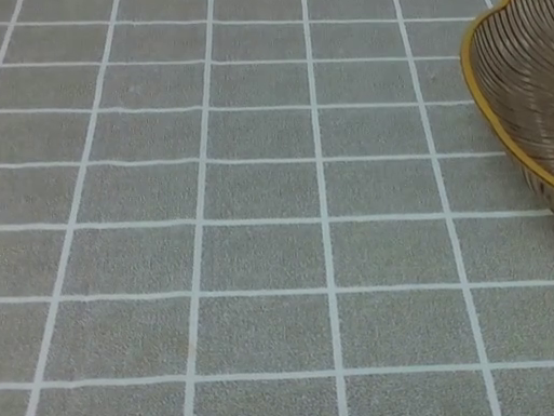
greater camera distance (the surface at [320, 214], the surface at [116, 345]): the surface at [320, 214]
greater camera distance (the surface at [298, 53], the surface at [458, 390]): the surface at [298, 53]
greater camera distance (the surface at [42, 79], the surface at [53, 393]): the surface at [42, 79]
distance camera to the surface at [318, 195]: 379 mm
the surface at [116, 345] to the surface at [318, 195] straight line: 104 mm
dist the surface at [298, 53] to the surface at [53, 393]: 222 mm
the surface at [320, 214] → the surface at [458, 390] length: 97 mm
